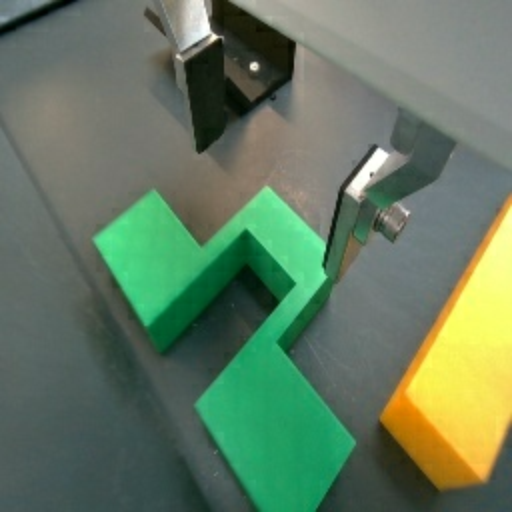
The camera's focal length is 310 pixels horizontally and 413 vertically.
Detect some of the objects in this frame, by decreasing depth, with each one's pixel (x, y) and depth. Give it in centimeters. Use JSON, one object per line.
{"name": "black metal bracket", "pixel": [259, 61], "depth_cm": 30.9}
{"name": "green plastic block", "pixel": [281, 441], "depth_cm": 13.8}
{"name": "yellow block", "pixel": [451, 411], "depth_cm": 13.7}

